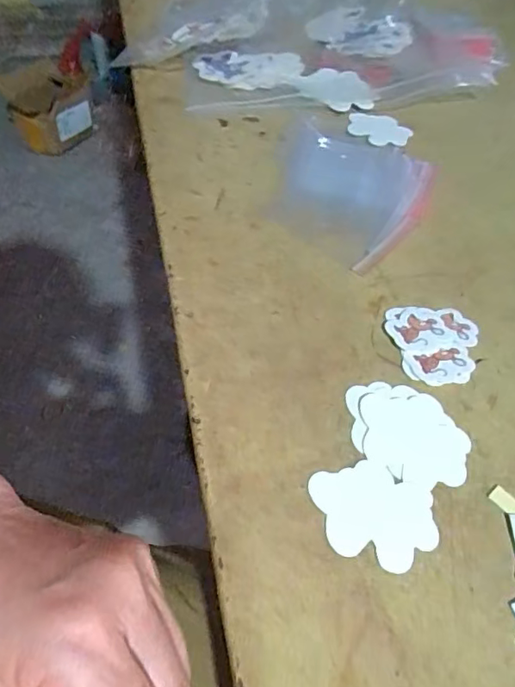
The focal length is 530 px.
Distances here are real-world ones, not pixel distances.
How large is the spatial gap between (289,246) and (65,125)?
1498mm

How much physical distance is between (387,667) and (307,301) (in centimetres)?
21.6

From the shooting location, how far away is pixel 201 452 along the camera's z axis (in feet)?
0.94

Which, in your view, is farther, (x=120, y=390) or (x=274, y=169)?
(x=120, y=390)

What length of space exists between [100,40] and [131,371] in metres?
0.96

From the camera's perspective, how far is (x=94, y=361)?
48.81 inches

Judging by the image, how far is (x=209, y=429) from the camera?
0.29 m

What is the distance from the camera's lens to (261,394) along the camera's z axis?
1.014ft

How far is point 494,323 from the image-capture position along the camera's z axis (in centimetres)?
35.9

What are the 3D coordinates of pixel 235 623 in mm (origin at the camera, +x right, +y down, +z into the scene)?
(-10, 125, 232)

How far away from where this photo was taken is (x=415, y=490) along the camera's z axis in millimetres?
275

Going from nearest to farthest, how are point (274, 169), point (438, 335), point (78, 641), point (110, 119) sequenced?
point (78, 641), point (438, 335), point (274, 169), point (110, 119)

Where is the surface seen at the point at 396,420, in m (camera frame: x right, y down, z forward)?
(0.079, 0.044, 0.301)

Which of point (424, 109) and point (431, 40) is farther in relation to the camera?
point (431, 40)

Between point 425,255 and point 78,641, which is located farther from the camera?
point 425,255

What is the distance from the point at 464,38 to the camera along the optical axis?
23.94 inches

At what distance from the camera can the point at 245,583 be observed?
241 mm

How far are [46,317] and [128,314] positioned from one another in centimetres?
20.1

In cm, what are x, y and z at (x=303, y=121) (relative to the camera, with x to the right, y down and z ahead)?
(4.2, -20.5, 49.0)

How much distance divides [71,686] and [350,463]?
0.17 metres

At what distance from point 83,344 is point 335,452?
3.555 feet

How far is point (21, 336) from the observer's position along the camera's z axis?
49.06 inches

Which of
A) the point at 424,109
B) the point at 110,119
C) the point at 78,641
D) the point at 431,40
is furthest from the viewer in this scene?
the point at 110,119
